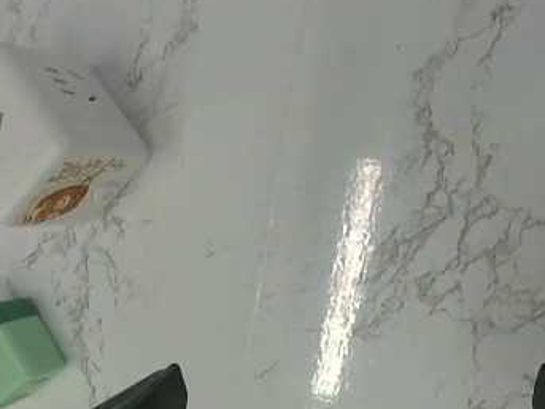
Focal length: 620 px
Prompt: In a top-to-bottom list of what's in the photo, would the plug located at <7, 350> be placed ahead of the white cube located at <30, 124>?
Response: No

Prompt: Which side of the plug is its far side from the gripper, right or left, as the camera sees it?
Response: Left

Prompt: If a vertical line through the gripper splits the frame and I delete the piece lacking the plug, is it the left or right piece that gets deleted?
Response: Right

